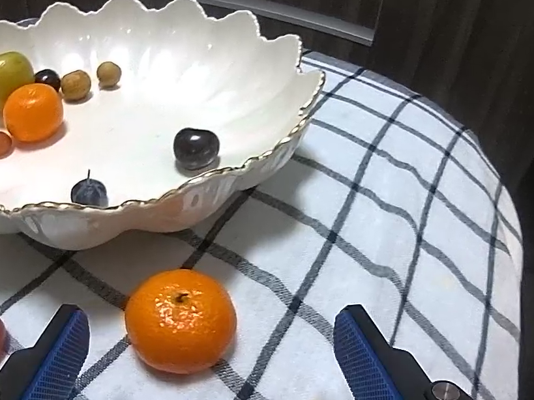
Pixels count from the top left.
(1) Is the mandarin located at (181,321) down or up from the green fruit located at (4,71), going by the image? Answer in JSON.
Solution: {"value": "down"}
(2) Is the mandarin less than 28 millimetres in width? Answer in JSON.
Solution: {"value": false}
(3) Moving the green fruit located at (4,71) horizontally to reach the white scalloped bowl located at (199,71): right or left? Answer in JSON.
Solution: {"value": "right"}
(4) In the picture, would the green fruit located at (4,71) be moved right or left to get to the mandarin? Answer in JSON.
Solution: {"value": "right"}
